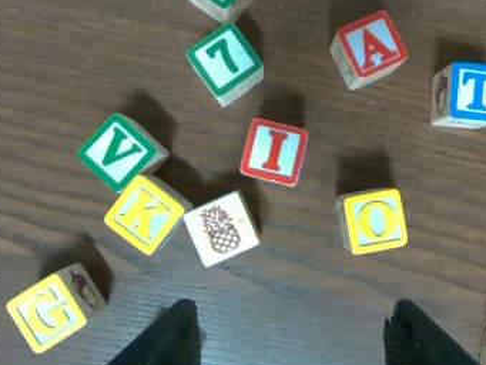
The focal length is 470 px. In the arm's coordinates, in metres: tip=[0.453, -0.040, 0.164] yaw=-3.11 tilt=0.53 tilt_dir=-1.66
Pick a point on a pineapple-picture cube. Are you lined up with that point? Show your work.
Pineapple-picture cube: at (218, 221)
Where the gripper would land: (265, 243)
Error right in the image ≈ -0.025 m
Error up in the image ≈ 0.014 m
Image right, in the arm's axes = (cos(yaw), sin(yaw)) = (cos(-3.11), sin(-3.11)) = (-1.000, -0.032)
Image up, in the arm's axes = (-sin(yaw), cos(yaw)) = (0.032, -1.000)
Move = error right · image right + error up · image up = -0.025 · (-1.000, -0.032) + 0.014 · (0.032, -1.000) = (0.025, -0.013) m
Target = tip + move = (0.453, -0.040) + (0.025, -0.013) = (0.478, -0.053) m
Distance to move = √(0.025² + (-0.013)²) = 0.028 m
Lined up (within 0.02 m)? 0.028 ≥ 0.02, so no
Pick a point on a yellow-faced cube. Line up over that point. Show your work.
Yellow-faced cube: at (369, 210)
Where the gripper would land: (265, 243)
Error right in the image ≈ 0.053 m
Error up in the image ≈ 0.020 m
Image right, in the arm's axes = (cos(yaw), sin(yaw)) = (cos(-3.11), sin(-3.11)) = (-1.000, -0.032)
Image up, in the arm's axes = (-sin(yaw), cos(yaw)) = (0.032, -1.000)
Move = error right · image right + error up · image up = 0.053 · (-1.000, -0.032) + 0.020 · (0.032, -1.000) = (-0.052, -0.022) m
Target = tip + move = (0.453, -0.040) + (-0.052, -0.022) = (0.401, -0.062) m
Distance to move = √((-0.052)² + (-0.022)²) = 0.056 m
Already lined up (within 0.02 m)? 0.056 ≥ 0.02, so no
